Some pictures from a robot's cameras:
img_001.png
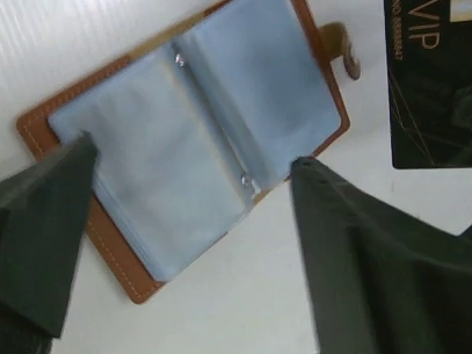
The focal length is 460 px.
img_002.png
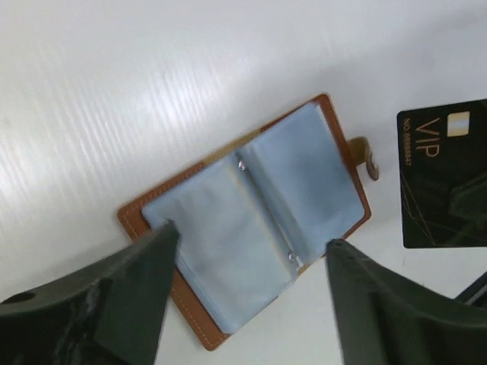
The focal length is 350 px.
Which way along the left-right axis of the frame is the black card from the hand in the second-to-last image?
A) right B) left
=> A
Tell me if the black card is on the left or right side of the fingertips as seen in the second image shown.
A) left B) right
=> B
